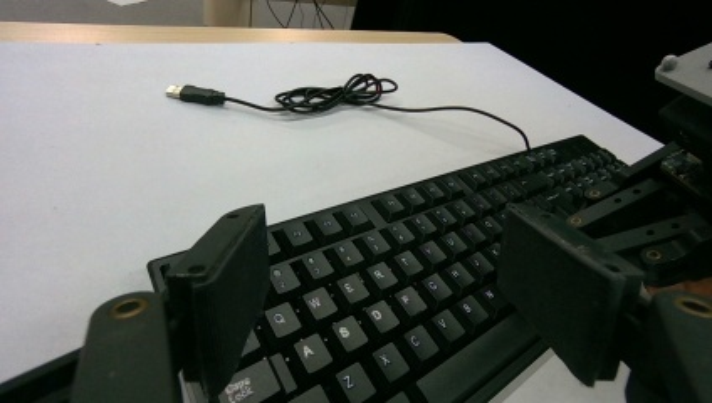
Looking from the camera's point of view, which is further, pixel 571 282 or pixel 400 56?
pixel 400 56

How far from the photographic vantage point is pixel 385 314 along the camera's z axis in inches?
6.85

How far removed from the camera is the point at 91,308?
0.16 metres

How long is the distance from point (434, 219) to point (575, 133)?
1.033 feet

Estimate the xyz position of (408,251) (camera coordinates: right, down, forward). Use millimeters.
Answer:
(30, 28, 206)

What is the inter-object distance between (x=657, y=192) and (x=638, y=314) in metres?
0.17

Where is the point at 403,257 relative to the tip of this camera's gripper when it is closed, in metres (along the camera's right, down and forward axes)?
(0.017, 0.024, 0.088)

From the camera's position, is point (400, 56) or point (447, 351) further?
point (400, 56)

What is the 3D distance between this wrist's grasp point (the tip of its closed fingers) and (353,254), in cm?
8.4

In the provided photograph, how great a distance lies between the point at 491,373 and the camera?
169mm

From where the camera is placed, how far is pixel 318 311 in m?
0.17

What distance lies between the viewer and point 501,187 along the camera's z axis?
277mm

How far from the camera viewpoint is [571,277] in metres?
0.07

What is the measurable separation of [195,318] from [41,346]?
132mm

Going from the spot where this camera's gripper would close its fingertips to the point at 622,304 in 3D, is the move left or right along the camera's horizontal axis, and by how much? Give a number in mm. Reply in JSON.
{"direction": "right", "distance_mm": 39}

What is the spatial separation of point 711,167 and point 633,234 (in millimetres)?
48

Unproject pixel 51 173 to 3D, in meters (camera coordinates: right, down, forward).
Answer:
(-0.179, -0.016, 0.212)

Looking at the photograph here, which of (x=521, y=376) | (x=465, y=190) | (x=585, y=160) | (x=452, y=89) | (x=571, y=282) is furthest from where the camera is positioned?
(x=452, y=89)

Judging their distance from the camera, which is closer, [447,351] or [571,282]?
[571,282]

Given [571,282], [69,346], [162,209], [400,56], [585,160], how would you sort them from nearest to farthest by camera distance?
[571,282] → [69,346] → [162,209] → [585,160] → [400,56]

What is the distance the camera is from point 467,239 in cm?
22.7

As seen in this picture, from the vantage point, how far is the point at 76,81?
28.4 centimetres

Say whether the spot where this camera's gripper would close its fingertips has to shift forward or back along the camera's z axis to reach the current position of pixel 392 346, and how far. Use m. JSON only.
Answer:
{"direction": "forward", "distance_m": 0.050}

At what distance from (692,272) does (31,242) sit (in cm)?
31.5

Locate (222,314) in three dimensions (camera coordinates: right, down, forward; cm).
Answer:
(-2.7, 2.3, 7.3)

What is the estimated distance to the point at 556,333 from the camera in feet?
0.26

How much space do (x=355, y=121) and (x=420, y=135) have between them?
0.06m
